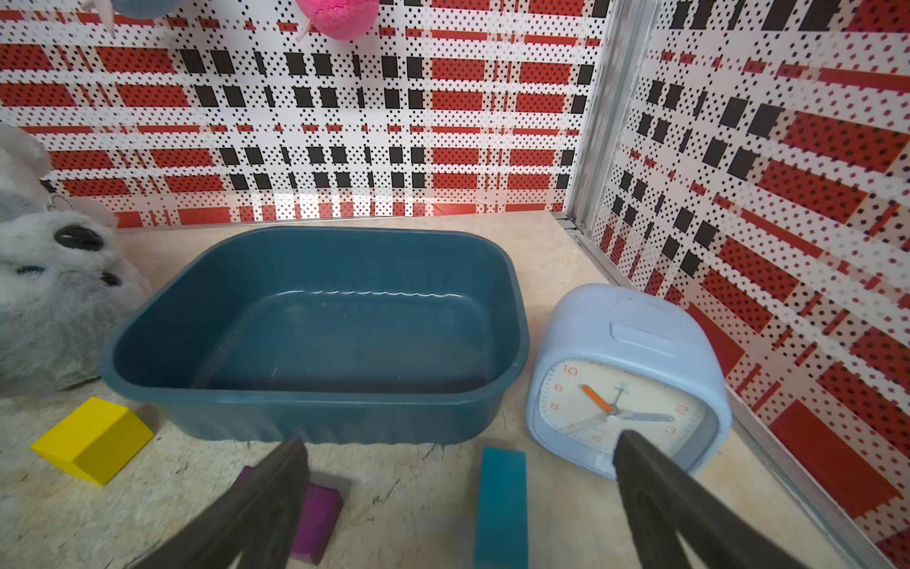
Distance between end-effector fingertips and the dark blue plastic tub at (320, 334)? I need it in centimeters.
Roughly 21.1 centimeters
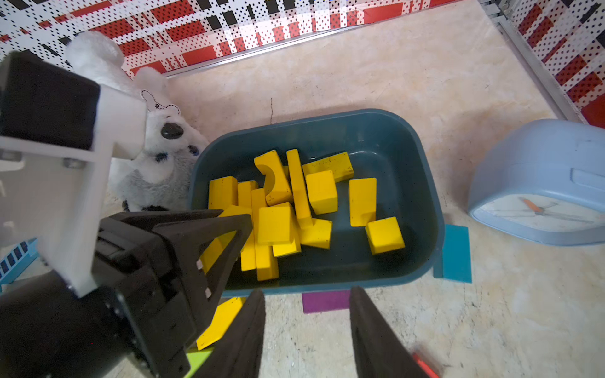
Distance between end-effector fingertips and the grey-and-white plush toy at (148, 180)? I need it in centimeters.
Roughly 21.9 centimeters
